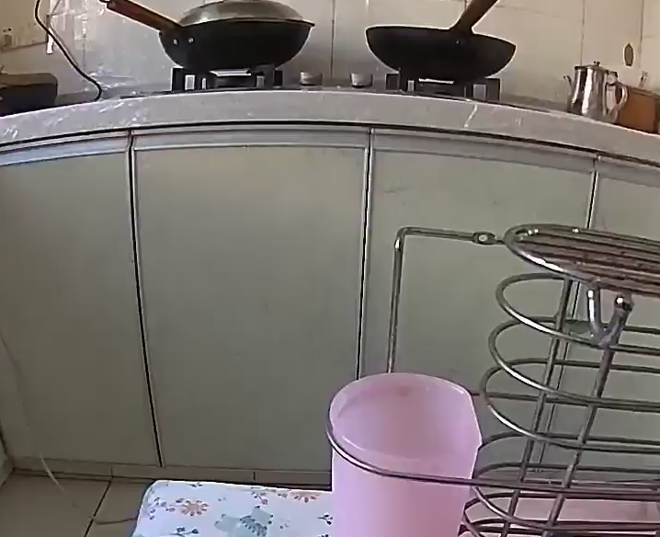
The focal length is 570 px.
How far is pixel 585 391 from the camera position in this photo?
103.1 cm

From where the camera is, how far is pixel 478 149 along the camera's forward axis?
2.982ft

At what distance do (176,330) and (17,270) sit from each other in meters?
0.337

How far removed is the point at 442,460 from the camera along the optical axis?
19.3 centimetres

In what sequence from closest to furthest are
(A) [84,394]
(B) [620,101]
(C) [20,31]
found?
1. (A) [84,394]
2. (B) [620,101]
3. (C) [20,31]

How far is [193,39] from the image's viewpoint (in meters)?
1.051

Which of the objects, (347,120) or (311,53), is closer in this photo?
(347,120)

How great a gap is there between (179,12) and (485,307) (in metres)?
1.076

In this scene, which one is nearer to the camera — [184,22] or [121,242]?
[121,242]

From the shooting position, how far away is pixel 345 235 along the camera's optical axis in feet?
3.122

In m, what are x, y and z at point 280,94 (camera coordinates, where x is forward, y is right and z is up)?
(0.876, -0.079, 0.281)

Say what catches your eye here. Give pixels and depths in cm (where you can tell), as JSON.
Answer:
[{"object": "wire utensil rack", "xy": [620, 451]}, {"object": "pink cup", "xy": [403, 497], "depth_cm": 19.7}, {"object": "counter", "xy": [270, 110], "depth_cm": 88.3}]

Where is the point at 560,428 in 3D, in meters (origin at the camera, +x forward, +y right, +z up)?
(1.057, 0.473, -0.312)

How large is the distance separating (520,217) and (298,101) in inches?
16.44

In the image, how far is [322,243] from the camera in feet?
3.131

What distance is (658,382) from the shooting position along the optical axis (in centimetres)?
102.3

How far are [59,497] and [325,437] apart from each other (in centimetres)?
60.4

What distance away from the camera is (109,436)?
1064mm
